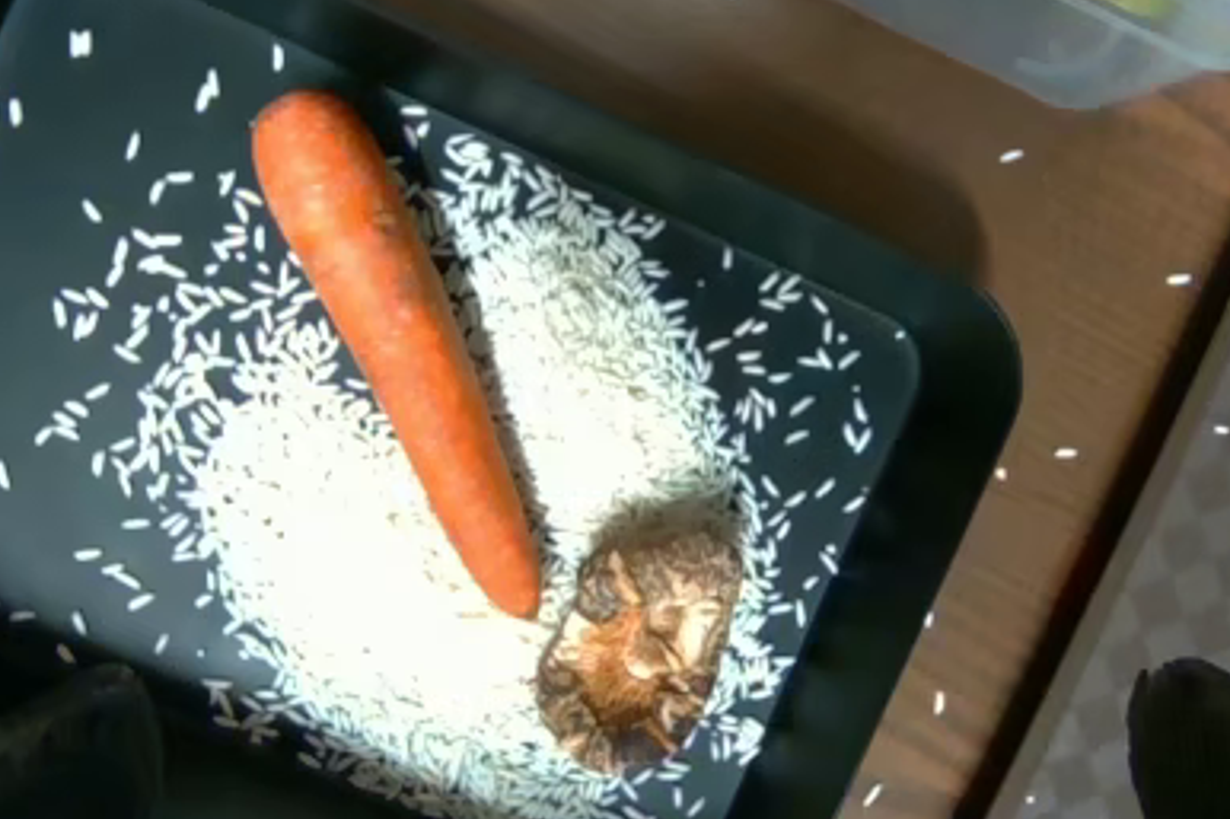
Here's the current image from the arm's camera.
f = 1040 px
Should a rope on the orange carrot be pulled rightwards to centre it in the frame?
yes
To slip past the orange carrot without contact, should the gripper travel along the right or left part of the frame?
right
